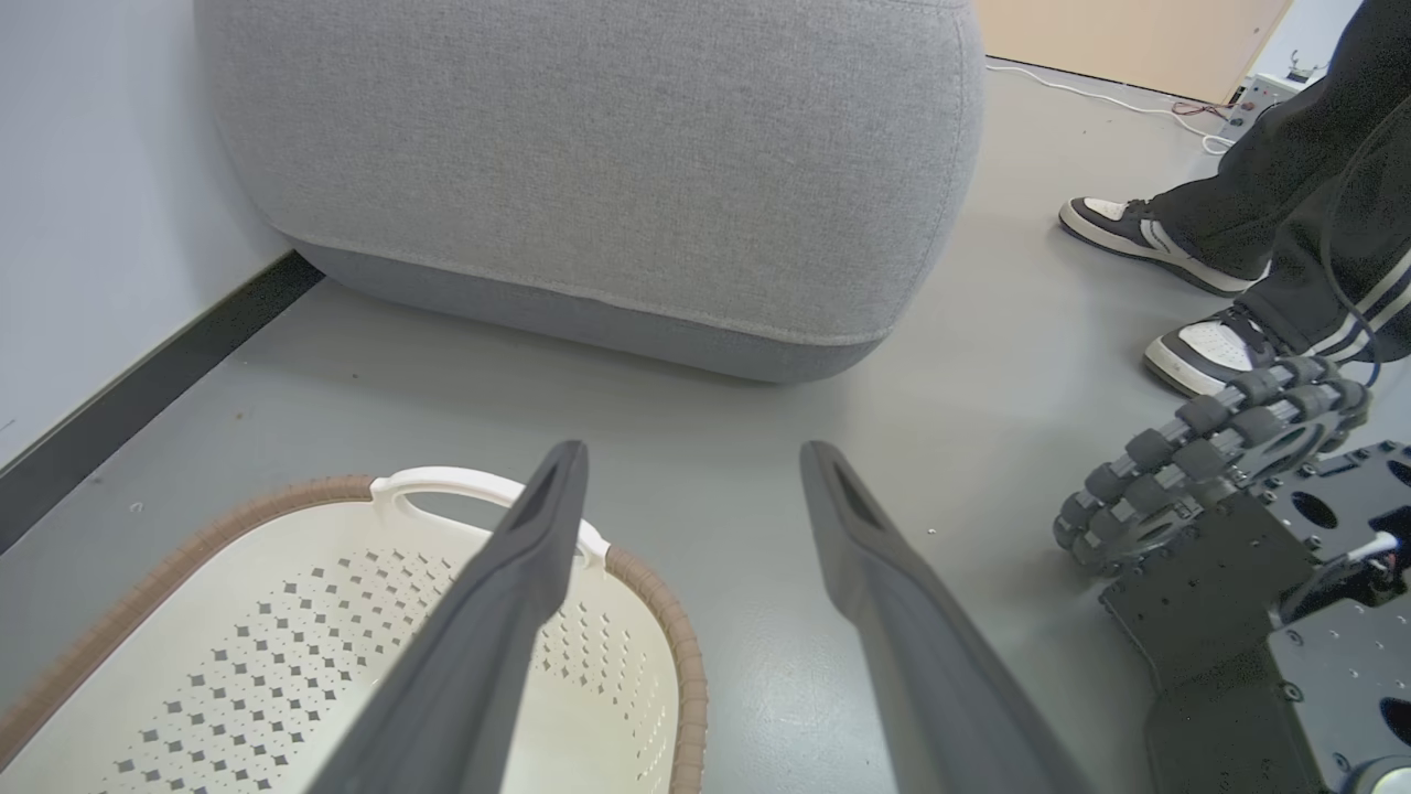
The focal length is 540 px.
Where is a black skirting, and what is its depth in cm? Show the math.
Location: (131, 386)
Edges: (125, 372), (160, 413)
Span in the image = √((160 − 125)² + (413 − 372)²) = 54 px
True span ≈ 4.0 cm
Depth = focal length × true span ÷ span in the image = 540 × 4.0 ÷ 54 = 40.0 cm
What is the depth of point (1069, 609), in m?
0.377
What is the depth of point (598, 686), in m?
0.262
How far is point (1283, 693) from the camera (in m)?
0.233
